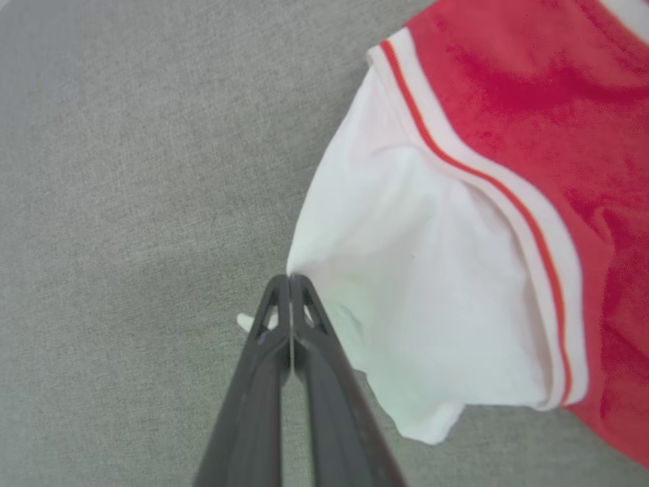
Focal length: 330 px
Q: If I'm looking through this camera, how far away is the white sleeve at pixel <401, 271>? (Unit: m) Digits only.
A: 0.134
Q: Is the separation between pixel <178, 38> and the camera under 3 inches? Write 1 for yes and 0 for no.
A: 0
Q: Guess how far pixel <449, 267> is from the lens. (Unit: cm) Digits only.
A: 13.0
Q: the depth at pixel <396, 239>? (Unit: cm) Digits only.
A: 13.3
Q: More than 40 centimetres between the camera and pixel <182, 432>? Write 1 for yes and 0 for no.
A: 0
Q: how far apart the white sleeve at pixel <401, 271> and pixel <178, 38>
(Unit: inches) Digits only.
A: 8.3
